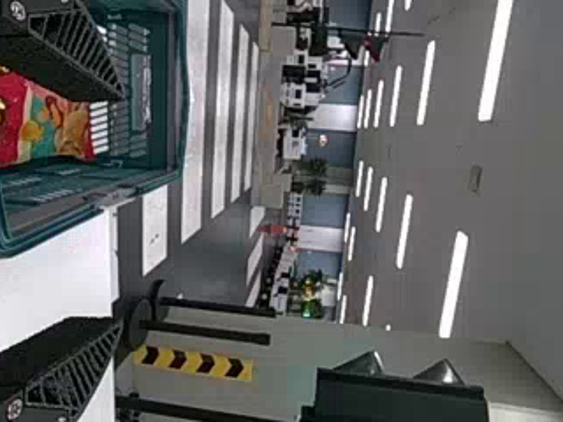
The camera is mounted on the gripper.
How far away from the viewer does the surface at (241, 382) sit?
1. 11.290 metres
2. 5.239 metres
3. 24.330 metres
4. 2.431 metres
4
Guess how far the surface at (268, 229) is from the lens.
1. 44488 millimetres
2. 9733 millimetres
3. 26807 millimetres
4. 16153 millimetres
2
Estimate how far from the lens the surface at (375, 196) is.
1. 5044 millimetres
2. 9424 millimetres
2
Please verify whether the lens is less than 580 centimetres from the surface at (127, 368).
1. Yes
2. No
1
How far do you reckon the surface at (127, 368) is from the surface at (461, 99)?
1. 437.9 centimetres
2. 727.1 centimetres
1
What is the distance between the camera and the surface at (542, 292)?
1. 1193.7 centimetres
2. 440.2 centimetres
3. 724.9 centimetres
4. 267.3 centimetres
4
